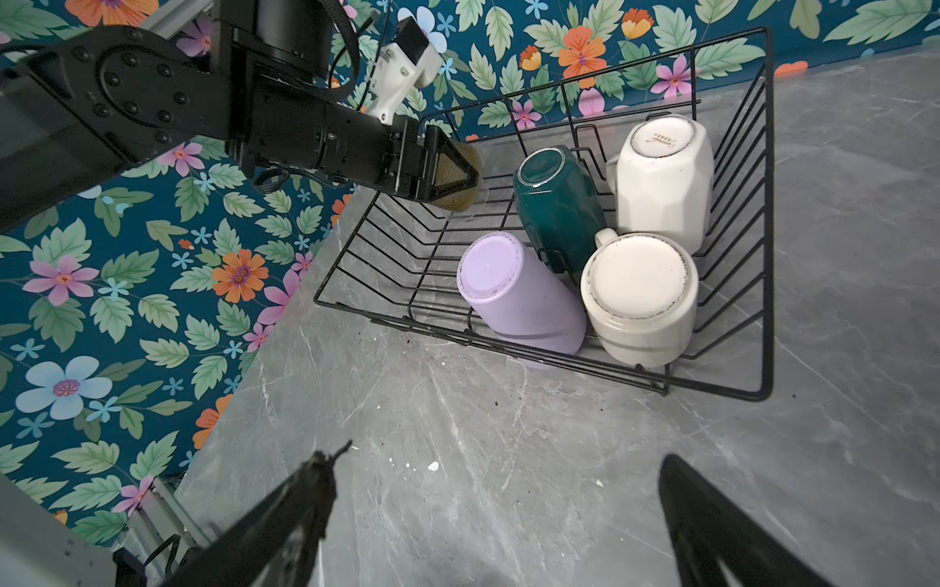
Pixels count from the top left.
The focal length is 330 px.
* **the lilac tumbler along-axis offset from the jaw tips:** 15.3 cm
* **the white mug located at (641, 274) along-axis offset from the jaw tips:** 16.2 cm
* **required lateral move for the white mug located at (641, 274):** right
* **the lilac tumbler L/R of the jaws:** right
